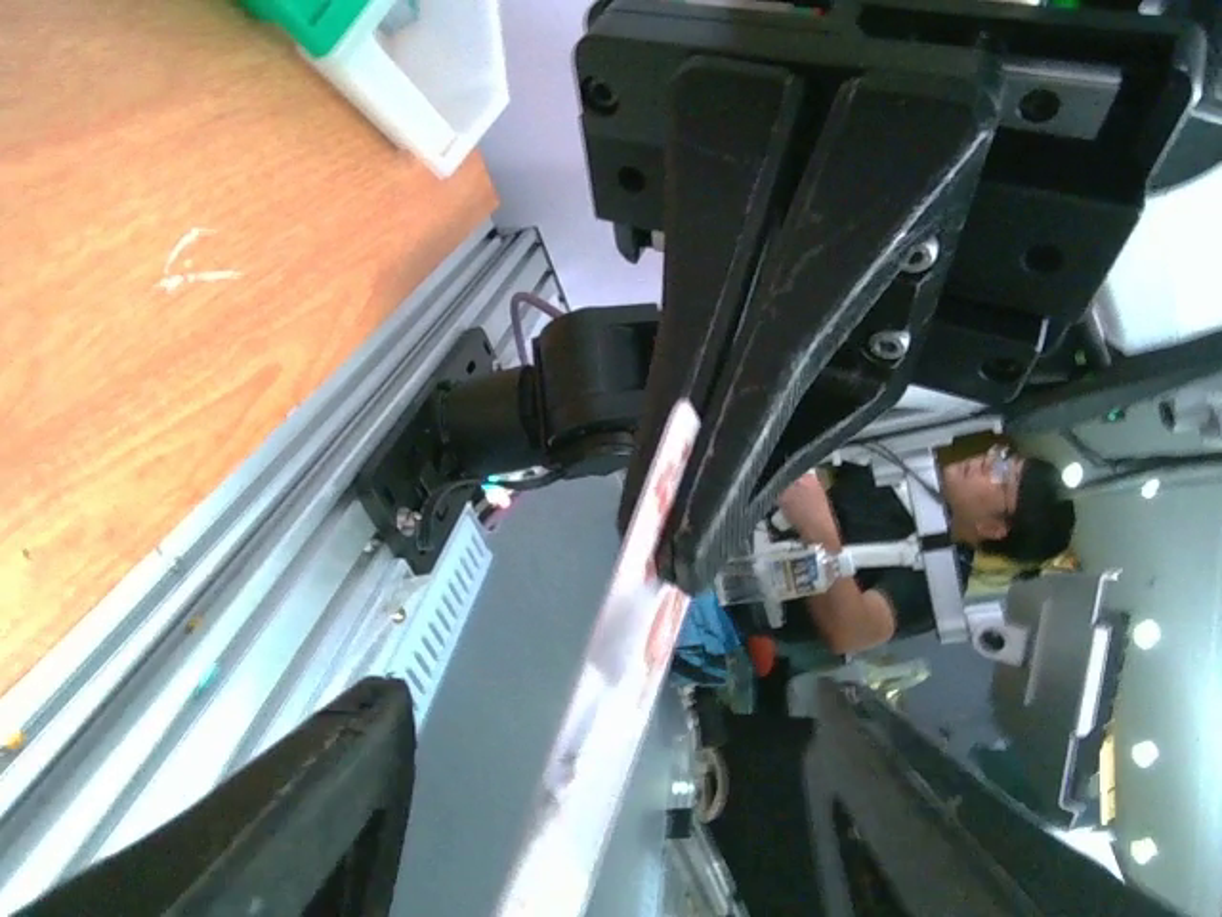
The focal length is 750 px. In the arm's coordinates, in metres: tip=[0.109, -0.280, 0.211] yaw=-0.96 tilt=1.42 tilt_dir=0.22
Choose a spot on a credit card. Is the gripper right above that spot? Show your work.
Credit card: pixel (640, 631)
Where the gripper would land: (610, 717)
Gap right in the image ≈ -0.004 m
Gap up in the image ≈ 0.009 m
Image right, in the arm's axes = (cos(yaw), sin(yaw)) = (cos(-0.96), sin(-0.96)) = (0.574, -0.819)
Image up, in the arm's axes = (-sin(yaw), cos(yaw)) = (0.819, 0.574)
Move = gap right × image right + gap up × image up = -0.004 × (0.574, -0.819) + 0.009 × (0.819, 0.574) = (0.005, 0.008) m
Target = tip + move = (0.109, -0.280) + (0.005, 0.008) = (0.114, -0.272) m
Length of the move = √(0.005² + 0.008²) = 0.009 m
Lined up (within 0.02 m)? 0.009 < 0.02, so yes
